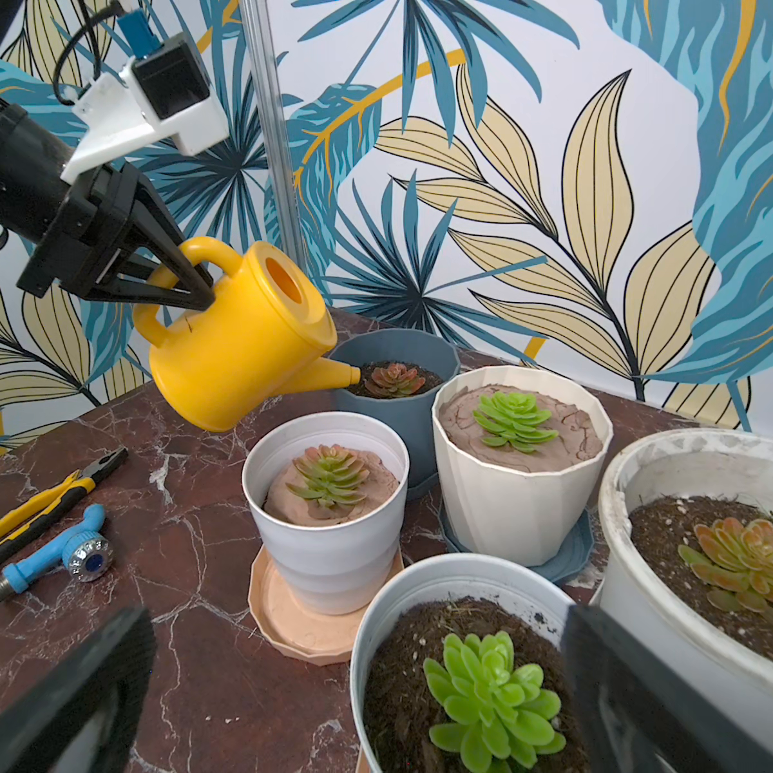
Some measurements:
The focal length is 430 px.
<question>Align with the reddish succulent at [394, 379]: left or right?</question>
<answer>right</answer>
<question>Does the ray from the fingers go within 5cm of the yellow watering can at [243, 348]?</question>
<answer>No</answer>
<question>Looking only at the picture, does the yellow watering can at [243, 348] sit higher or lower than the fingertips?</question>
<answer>The yellow watering can at [243, 348] is higher in the picture.</answer>
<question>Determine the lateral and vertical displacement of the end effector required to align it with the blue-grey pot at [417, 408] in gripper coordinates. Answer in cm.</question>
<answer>To line the gripper up with the blue-grey pot at [417, 408] in its own frame, it should move 5.3cm right and 10.7cm down.</answer>
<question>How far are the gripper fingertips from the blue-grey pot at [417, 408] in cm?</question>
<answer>30.2cm.</answer>
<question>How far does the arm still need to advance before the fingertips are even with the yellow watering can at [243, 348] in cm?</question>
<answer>Something like 22.8cm.</answer>
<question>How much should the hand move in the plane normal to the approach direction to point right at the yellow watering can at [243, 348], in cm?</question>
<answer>It's 8.4cm left and 3.3cm down in the gripper's frame.</answer>
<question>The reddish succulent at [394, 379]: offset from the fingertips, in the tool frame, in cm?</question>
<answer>The hand-frame displacement from the fingertips to the reddish succulent at [394, 379] is 3.7cm right, 11.1cm down and 33.8cm forward.</answer>
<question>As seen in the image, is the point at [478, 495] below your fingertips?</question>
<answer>No.</answer>
